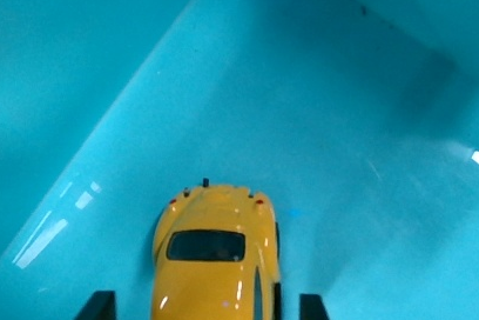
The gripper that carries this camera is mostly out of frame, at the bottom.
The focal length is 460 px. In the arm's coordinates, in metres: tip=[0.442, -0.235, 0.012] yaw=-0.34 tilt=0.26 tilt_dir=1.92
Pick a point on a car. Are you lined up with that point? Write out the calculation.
Car: at (214, 312)
Where the gripper would land: (209, 314)
Error right in the image ≈ 0.006 m
Error up in the image ≈ 0.006 m
Image right, in the arm's axes = (cos(yaw), sin(yaw)) = (cos(-0.34), sin(-0.34)) = (0.943, -0.333)
Image up, in the arm's axes = (-sin(yaw), cos(yaw)) = (0.333, 0.943)
Move = error right · image right + error up · image up = 0.006 · (0.943, -0.333) + 0.006 · (0.333, 0.943) = (0.008, 0.004) m
Goal = tip + move = (0.442, -0.235) + (0.008, 0.004) = (0.450, -0.231) m
Distance to move = √(0.008² + 0.004²) = 0.009 m
Lined up (within 0.02 m)? 0.009 < 0.02, so yes
